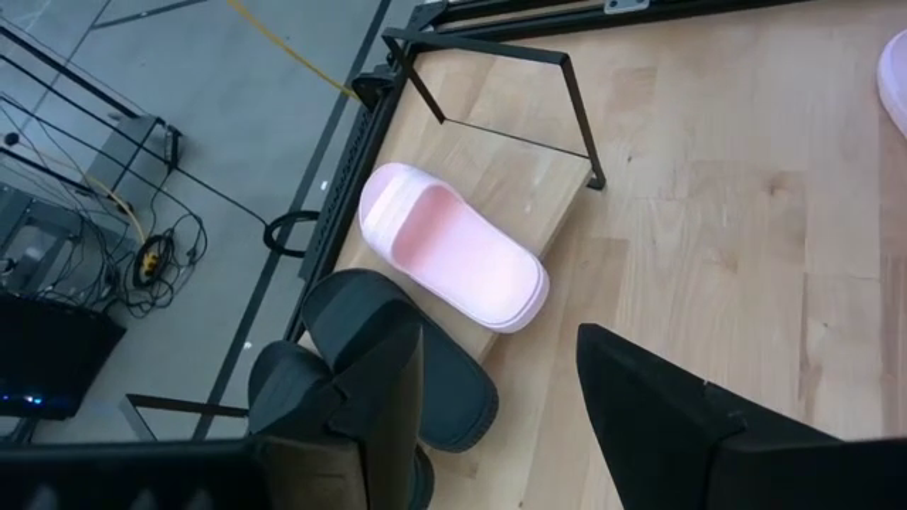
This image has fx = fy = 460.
is the black slide at [355, 303] more right than the gripper fingers
Reply YES or NO.
NO

How far is the black slide at [355, 303] in front of your fingers, counting only the direction they point?
Approximately 10.8 in

